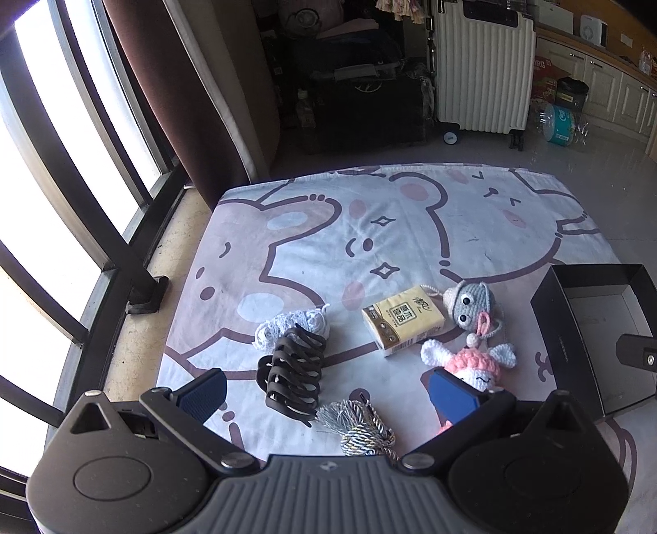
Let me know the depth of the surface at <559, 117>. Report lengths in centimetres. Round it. about 78 centimetres
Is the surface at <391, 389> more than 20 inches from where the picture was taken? no
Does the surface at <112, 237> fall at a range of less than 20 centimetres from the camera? no
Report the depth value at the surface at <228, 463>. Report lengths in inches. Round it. about 2 inches
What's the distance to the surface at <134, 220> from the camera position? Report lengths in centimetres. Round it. about 49 centimetres
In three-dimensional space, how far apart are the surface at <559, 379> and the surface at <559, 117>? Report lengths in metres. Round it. about 1.17 metres
